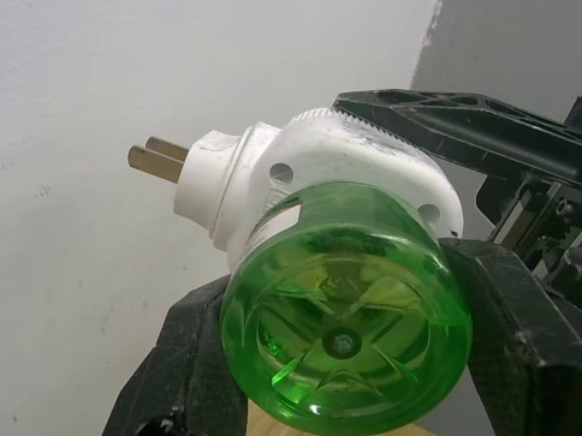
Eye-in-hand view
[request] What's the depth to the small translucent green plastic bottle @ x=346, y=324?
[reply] roughly 0.084 m
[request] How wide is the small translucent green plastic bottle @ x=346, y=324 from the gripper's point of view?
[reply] roughly 0.042 m
